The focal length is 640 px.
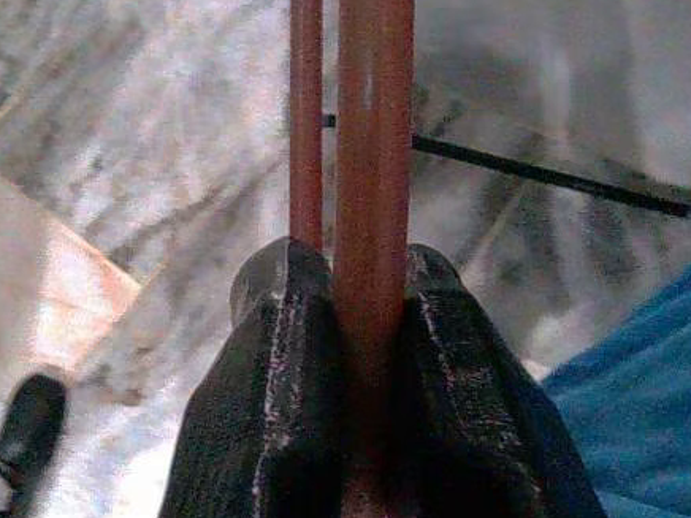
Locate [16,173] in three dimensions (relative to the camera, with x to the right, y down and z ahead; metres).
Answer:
(-0.413, -0.107, 0.781)

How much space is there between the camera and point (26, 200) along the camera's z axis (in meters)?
0.771

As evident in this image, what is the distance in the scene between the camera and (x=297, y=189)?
0.461 ft

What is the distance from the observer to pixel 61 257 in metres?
0.752

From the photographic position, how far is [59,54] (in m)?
0.836

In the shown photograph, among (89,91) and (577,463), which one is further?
(89,91)

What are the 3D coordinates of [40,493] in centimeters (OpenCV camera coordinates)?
(-32.3, 24.9, 66.2)

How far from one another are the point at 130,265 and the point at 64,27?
1.176 ft

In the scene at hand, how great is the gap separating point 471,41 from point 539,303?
0.371 meters

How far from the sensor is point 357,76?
6.9 centimetres

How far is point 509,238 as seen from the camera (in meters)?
0.819

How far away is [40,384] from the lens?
0.643 m

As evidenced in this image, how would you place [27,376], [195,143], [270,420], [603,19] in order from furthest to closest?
[603,19] → [195,143] → [27,376] → [270,420]

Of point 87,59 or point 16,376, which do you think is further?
point 87,59

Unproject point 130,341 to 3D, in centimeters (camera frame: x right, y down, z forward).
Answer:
(-24.8, 9.5, 72.8)

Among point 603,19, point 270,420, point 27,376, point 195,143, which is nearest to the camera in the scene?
point 270,420

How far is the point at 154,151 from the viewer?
2.636 ft

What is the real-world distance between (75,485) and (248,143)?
448 mm

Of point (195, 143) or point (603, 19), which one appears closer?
point (195, 143)

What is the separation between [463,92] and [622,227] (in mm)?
265

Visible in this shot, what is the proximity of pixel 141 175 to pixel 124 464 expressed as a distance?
0.346 meters

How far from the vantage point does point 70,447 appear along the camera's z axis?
69.1 cm

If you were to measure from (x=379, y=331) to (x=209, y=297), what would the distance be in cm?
69.8
